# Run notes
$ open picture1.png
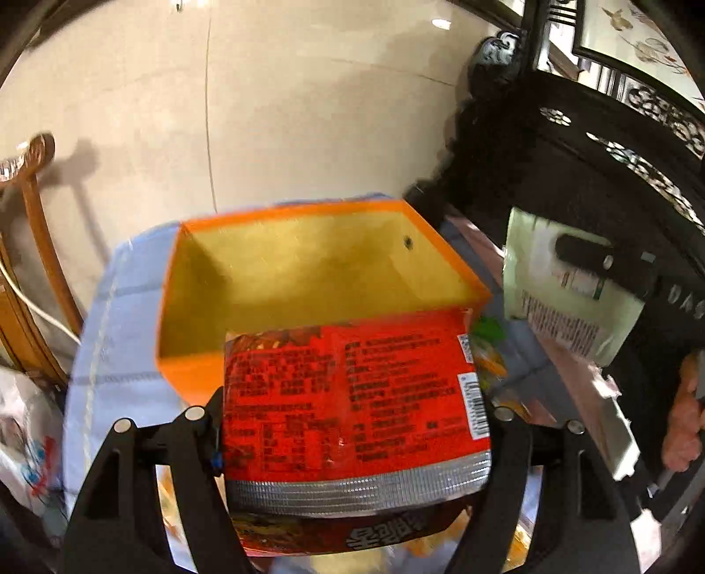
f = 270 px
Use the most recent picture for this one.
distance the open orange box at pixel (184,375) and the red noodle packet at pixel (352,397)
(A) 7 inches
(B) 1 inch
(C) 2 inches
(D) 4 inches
A
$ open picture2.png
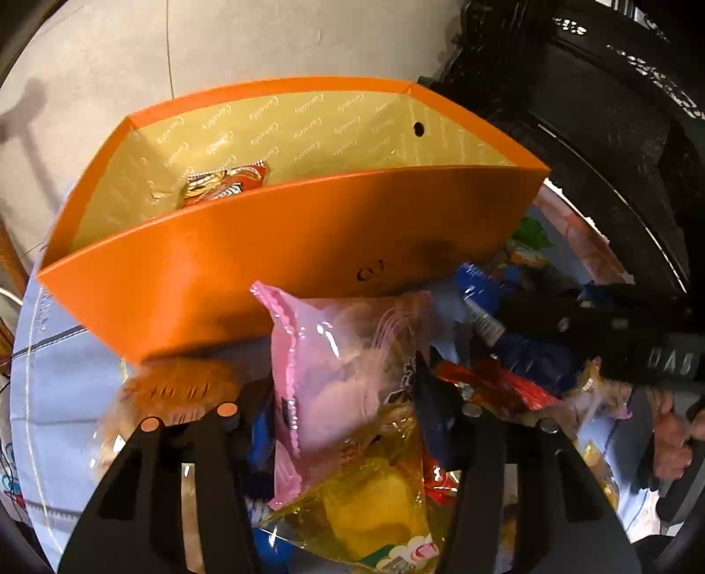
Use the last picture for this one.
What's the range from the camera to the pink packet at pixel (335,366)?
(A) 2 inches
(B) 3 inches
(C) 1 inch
B
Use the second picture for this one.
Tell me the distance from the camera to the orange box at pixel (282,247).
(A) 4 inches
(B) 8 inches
A
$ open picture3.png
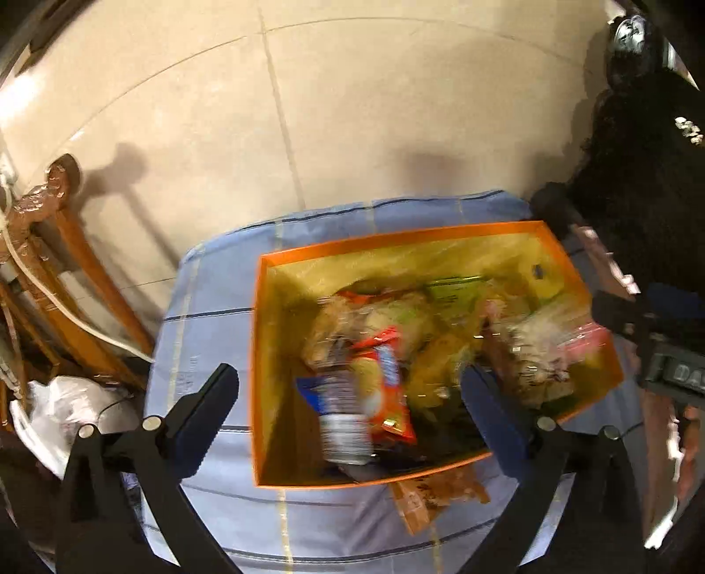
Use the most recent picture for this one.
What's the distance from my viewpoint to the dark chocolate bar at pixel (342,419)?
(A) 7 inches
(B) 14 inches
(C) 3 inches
A
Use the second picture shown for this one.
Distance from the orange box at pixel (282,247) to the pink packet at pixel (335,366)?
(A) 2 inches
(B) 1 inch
A
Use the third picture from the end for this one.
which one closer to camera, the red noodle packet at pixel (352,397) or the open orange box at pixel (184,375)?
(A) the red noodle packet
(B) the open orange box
A
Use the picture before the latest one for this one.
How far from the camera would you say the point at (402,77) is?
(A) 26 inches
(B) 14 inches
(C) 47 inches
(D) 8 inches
B
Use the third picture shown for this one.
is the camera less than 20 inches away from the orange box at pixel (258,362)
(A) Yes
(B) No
A
